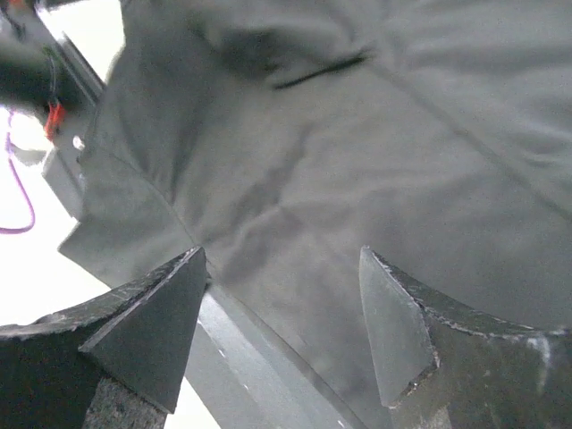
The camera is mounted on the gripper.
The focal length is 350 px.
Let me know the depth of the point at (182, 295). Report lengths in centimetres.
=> about 11.7 cm
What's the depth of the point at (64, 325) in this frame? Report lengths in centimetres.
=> about 6.7 cm
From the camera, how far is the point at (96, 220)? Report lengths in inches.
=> about 13.4 in
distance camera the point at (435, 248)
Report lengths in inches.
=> about 8.9 in
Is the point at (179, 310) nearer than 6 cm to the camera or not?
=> nope
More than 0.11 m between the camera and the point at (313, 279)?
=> yep
